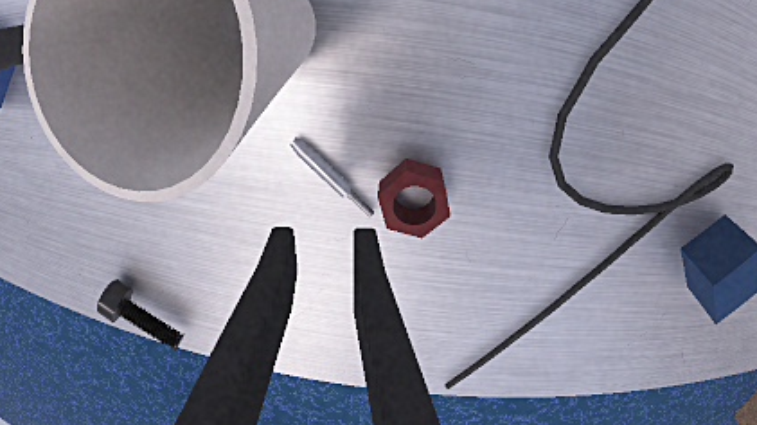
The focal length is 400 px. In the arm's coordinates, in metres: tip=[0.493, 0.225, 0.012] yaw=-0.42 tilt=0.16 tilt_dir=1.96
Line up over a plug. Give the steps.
Plug: at (328, 173)
Spot straight below the gripper: (343, 190)
Gap right in the picture ~ -0.008 m
Gap up in the picture ~ 0.007 m
Picture right, in the arm's axes = (cos(yaw), sin(yaw)) = (cos(-0.42), sin(-0.42)) = (0.913, -0.408)
Picture up, in the arm's axes = (-sin(yaw), cos(yaw)) = (0.408, 0.913)
Move = gap right * picture right + gap up * picture up = -0.008 * (0.913, -0.408) + 0.007 * (0.408, 0.913) = (-0.004, 0.010) m
Goal = tip + move = (0.493, 0.225) + (-0.004, 0.010) = (0.489, 0.235) m
Length of the move = sqrt((-0.004)**2 + 0.010**2) = 0.011 m
Lined up before the move (within 0.02 m)? 0.011 < 0.02, so yes
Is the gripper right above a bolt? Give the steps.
Bolt: at (123, 305)
Spot straight below the gripper: (343, 190)
Gap right in the picture ~ -0.160 m
Gap up in the picture ~ -0.100 m
Picture right, in the arm's axes = (cos(yaw), sin(yaw)) = (cos(-0.42), sin(-0.42)) = (0.913, -0.408)
Picture up, in the arm's axes = (-sin(yaw), cos(yaw)) = (0.408, 0.913)
Move = gap right * picture right + gap up * picture up = -0.160 * (0.913, -0.408) + (-0.100) * (0.408, 0.913) = (-0.187, -0.026) m
Goal = tip + move = (0.493, 0.225) + (-0.187, -0.026) = (0.306, 0.199) m
Length of the move = sqrt((-0.187)**2 + (-0.026)**2) = 0.189 m
Lined up (within 0.02 m)? 0.189 >= 0.02, so no
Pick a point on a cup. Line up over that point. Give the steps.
Cup: at (157, 49)
Spot straight below the gripper: (343, 190)
Gap right in the picture ~ -0.067 m
Gap up in the picture ~ 0.075 m
Picture right, in the arm's axes = (cos(yaw), sin(yaw)) = (cos(-0.42), sin(-0.42)) = (0.913, -0.408)
Picture up, in the arm's axes = (-sin(yaw), cos(yaw)) = (0.408, 0.913)
Move = gap right * picture right + gap up * picture up = -0.067 * (0.913, -0.408) + 0.075 * (0.408, 0.913) = (-0.031, 0.096) m
Goal = tip + move = (0.493, 0.225) + (-0.031, 0.096) = (0.462, 0.321) m
Length of the move = sqrt((-0.031)**2 + 0.096**2) = 0.101 m
Lined up before the move (within 0.02 m)? 0.101 >= 0.02, so no
